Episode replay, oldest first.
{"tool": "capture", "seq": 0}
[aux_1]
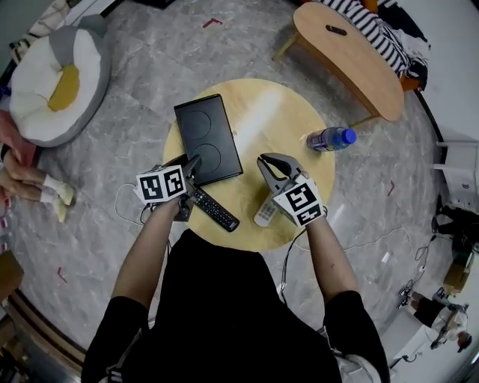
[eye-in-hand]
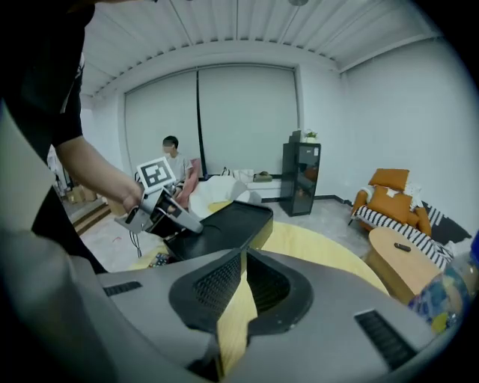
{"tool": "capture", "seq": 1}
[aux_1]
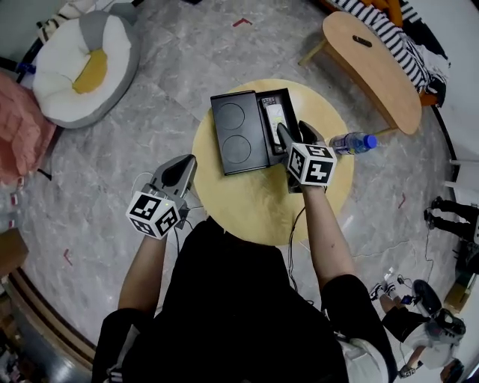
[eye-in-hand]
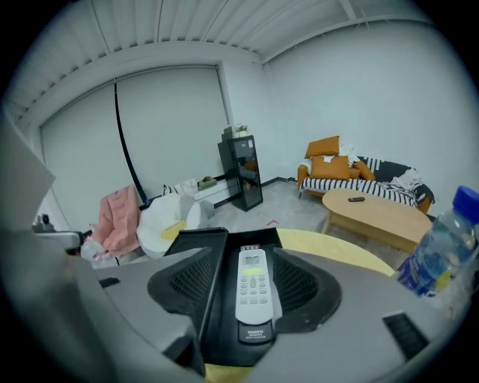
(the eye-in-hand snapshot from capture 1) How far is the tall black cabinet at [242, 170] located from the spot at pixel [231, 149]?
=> Around 1.0 feet, point to point.
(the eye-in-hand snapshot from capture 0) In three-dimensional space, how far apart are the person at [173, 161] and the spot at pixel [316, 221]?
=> Straight line: 7.3 feet.
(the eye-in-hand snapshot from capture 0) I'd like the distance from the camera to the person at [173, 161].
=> Approximately 4.8 feet.
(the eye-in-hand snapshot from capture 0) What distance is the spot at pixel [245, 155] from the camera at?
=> It's about 6.4 feet away.
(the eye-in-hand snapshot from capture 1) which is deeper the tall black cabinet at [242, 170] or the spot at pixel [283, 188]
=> The farther one is the spot at pixel [283, 188].
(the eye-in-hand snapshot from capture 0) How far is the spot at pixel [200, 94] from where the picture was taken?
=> Looks like 5.1 feet.
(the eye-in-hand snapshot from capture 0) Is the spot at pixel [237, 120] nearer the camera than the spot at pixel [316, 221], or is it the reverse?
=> That would be the spot at pixel [316, 221].
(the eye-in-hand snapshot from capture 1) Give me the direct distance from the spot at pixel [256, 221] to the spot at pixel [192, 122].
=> My estimate is 6.0 feet.
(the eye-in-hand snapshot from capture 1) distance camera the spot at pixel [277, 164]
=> I'd estimate 8.1 feet.
